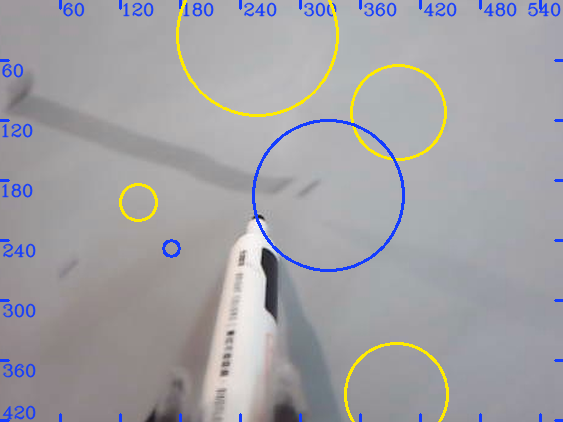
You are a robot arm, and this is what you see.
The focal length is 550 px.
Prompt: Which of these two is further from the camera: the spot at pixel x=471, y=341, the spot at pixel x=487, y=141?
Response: spot at pixel x=471, y=341

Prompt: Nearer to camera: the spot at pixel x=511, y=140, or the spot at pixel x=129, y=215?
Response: spot at pixel x=511, y=140

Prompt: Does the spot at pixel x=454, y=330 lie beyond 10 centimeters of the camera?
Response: yep

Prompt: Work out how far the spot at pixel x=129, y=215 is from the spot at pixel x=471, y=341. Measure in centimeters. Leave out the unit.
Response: 14.3

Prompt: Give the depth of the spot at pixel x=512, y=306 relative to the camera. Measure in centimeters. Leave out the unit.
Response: 20.9

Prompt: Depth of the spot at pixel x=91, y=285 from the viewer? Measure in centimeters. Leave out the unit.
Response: 23.4

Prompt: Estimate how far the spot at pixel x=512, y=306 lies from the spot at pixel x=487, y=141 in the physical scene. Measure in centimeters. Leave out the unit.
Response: 6.8

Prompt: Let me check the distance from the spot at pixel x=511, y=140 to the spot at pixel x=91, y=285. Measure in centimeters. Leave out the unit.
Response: 17.3

